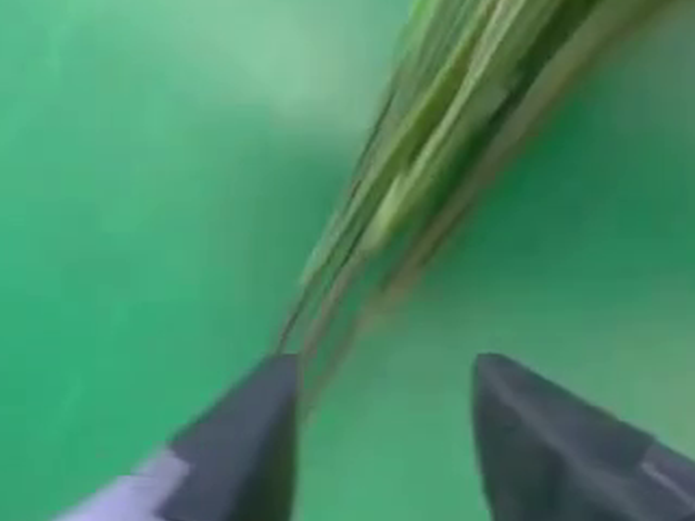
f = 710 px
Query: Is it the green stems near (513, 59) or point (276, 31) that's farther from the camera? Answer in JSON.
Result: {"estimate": "point (276, 31)"}
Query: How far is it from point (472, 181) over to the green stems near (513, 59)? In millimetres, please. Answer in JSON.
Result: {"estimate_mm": 27}
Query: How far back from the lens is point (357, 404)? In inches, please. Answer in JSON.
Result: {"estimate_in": 7.0}
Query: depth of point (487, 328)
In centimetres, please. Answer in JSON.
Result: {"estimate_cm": 16.3}
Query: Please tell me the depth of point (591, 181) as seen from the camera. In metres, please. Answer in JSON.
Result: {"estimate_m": 0.147}
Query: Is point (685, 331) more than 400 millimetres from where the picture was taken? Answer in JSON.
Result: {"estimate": false}
